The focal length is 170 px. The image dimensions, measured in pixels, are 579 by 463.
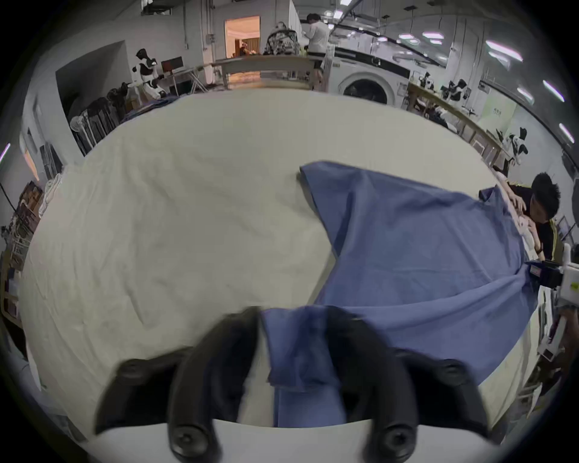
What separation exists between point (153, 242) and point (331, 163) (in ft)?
0.80

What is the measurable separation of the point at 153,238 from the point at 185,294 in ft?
0.27

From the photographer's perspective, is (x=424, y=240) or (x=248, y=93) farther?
(x=248, y=93)

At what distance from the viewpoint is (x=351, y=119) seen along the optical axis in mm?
375

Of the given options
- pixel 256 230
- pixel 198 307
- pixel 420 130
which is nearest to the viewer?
pixel 198 307

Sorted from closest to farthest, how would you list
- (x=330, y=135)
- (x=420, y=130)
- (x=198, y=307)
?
(x=198, y=307), (x=330, y=135), (x=420, y=130)

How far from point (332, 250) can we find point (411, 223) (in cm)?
12.1

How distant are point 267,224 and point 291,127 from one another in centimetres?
24.9

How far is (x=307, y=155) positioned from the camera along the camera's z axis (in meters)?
0.25

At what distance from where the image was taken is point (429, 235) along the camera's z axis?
0.589 feet

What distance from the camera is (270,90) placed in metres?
0.57

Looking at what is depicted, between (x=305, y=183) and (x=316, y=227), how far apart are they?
0.07m

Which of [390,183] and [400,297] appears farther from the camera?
[390,183]

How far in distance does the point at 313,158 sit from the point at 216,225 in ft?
0.56

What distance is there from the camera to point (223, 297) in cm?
13.2

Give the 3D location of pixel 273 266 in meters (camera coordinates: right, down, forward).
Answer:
(-0.015, 0.031, 0.151)

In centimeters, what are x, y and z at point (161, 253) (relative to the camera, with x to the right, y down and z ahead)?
(-13.3, 2.2, 14.6)

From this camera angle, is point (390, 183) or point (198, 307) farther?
point (390, 183)

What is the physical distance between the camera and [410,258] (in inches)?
6.35

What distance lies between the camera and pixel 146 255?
0.14 m

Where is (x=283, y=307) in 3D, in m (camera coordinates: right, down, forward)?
(-0.005, 0.062, 0.132)

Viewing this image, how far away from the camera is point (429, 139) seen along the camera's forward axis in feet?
1.34

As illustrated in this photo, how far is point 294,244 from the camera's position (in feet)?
0.54
